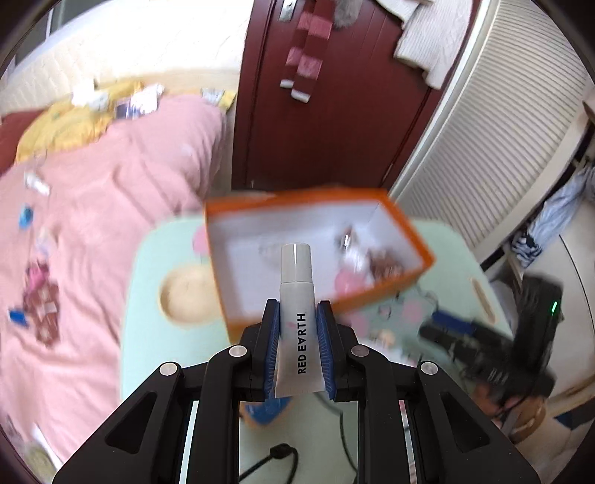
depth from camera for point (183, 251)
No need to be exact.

~26 centimeters.

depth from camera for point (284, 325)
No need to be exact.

~11 centimeters.

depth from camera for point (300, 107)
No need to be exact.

~77 centimeters.

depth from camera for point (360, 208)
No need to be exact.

~30 centimeters.

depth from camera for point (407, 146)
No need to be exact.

~89 centimeters.

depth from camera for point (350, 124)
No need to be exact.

~83 centimeters.

